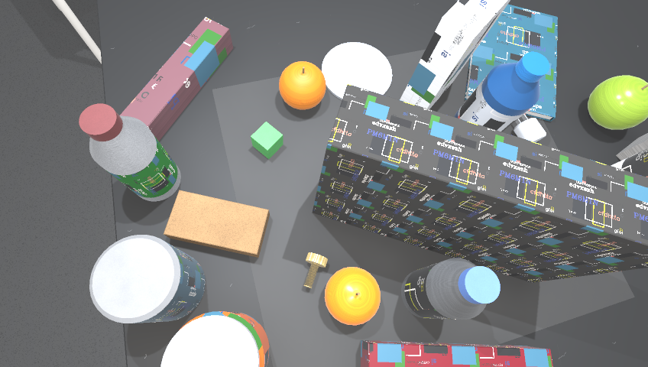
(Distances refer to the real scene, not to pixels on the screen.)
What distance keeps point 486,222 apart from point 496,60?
0.333 m

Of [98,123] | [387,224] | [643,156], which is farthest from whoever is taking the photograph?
[643,156]

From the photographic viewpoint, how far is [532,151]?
0.941ft

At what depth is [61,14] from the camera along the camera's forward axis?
1.619 meters

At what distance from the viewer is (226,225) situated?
420mm

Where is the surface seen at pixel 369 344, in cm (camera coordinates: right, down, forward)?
(4.6, 16.1, 37.3)

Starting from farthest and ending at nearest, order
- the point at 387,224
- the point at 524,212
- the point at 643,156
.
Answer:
the point at 643,156, the point at 387,224, the point at 524,212

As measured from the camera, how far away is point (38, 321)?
1.220 meters

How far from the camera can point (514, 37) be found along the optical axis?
0.566 m

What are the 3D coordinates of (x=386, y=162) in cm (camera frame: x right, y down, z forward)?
(4.6, -1.5, 27.3)

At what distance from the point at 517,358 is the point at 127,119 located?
0.452m

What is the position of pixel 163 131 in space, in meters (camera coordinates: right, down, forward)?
(-0.203, -0.066, 0.470)

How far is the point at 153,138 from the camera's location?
373 mm

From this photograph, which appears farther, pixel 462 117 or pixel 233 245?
pixel 462 117

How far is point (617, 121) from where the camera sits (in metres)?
0.498

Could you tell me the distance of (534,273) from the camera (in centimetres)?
41.4

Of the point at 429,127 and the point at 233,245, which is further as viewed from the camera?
the point at 233,245

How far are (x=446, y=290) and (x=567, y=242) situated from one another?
0.106m

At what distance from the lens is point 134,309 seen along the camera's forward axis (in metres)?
0.306

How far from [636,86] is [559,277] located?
0.938ft

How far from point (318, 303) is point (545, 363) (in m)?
0.243

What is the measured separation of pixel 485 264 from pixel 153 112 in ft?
1.419

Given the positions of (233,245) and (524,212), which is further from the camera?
(233,245)
